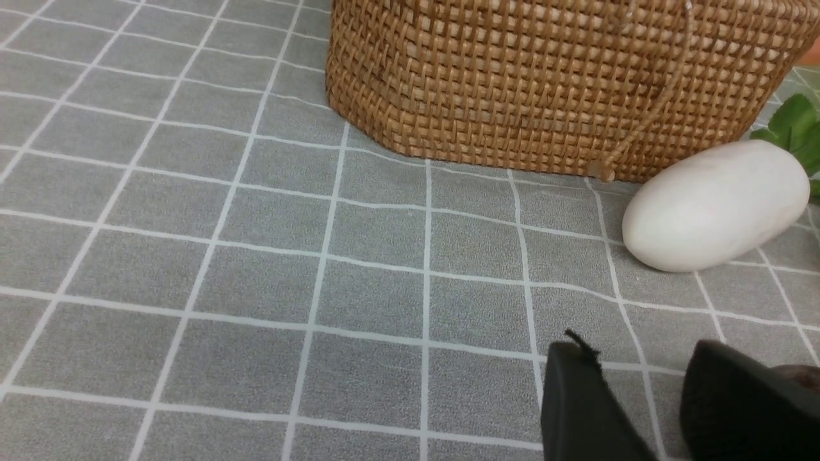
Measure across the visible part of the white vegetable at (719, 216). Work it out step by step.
Real size ≈ 5.6 cm
Edge pixels: (688, 157), (740, 256)
Apparent size = sqrt((740 - 688)^2 + (256 - 157)^2) = 112 px
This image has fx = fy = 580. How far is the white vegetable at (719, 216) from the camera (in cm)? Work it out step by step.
Depth = focal length * real size / apparent size = 580 * 5.6 / 112 = 29.0 cm
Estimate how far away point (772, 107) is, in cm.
46.4
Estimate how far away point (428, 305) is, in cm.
25.7
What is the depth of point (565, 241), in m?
0.30
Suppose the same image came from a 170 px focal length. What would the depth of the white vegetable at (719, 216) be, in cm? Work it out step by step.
Depth = focal length * real size / apparent size = 170 * 5.6 / 112 = 8.5 cm
